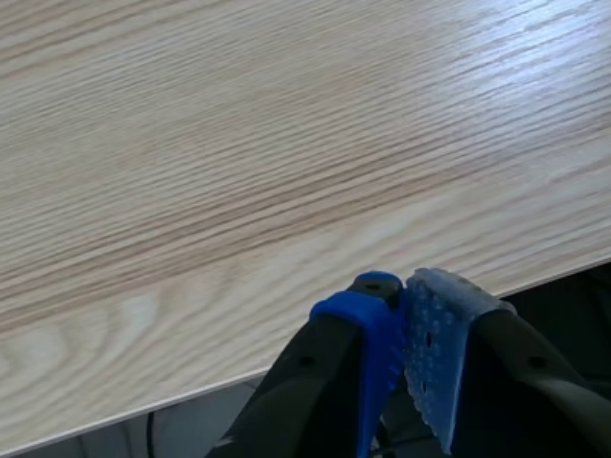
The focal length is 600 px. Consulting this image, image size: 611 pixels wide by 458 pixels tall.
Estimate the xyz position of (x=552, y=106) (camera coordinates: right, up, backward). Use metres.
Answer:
(0.075, 0.037, -0.181)

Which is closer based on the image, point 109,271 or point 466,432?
point 466,432

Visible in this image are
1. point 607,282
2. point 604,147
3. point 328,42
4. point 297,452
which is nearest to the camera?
point 297,452

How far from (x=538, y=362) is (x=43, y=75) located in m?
0.19

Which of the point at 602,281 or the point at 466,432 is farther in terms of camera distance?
the point at 602,281

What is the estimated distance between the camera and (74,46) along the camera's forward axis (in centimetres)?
21.6

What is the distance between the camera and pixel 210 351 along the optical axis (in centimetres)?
18.4

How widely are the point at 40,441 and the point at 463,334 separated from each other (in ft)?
0.48

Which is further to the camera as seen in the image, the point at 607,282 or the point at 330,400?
the point at 607,282

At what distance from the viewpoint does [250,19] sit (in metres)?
0.21

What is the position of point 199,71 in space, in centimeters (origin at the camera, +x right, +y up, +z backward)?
(-3.4, 5.1, -20.5)

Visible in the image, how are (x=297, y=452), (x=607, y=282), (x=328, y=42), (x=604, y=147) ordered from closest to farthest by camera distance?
(x=297, y=452)
(x=604, y=147)
(x=328, y=42)
(x=607, y=282)

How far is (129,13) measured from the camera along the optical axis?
21.5cm

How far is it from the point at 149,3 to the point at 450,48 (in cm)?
10.3

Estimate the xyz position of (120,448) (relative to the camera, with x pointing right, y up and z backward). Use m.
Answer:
(-0.279, -0.331, -0.911)

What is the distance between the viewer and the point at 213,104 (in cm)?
20.2

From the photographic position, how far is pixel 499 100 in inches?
7.26

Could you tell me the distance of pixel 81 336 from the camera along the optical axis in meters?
0.19

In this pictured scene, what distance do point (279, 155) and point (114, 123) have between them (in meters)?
0.06

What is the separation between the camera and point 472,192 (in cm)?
18.0

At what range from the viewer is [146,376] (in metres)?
0.19

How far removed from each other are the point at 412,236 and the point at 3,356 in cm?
13.4

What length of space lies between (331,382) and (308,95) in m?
0.13
